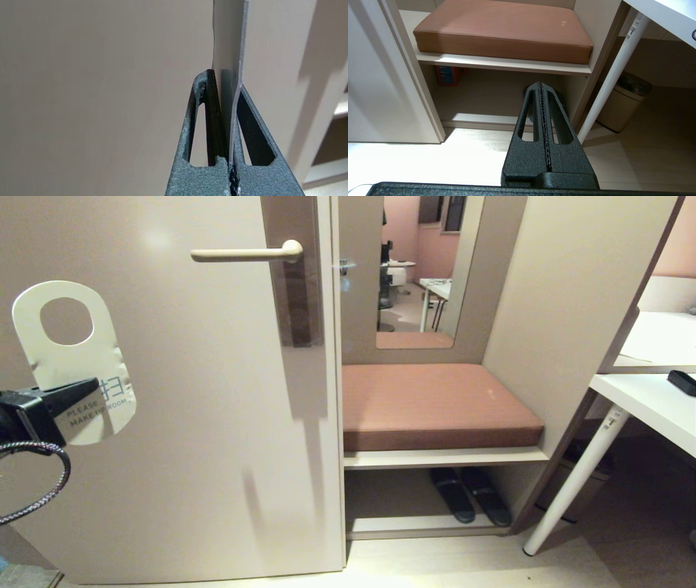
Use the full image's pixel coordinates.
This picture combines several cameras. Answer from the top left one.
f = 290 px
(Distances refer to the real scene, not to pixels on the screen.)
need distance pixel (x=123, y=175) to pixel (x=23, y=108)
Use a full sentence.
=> The distance of pixel (x=123, y=175) from pixel (x=23, y=108) is about 20.5 centimetres.
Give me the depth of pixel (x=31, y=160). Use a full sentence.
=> The depth at pixel (x=31, y=160) is 41.1 centimetres.
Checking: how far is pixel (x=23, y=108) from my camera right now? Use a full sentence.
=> The z-distance from the camera to pixel (x=23, y=108) is 34.6 centimetres.
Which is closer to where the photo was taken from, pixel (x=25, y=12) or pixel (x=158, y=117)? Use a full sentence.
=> Depth-wise, of pixel (x=25, y=12) and pixel (x=158, y=117), the nearer is pixel (x=25, y=12).
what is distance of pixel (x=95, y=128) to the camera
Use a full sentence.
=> Pixel (x=95, y=128) lies at roughly 39.5 centimetres from the camera.
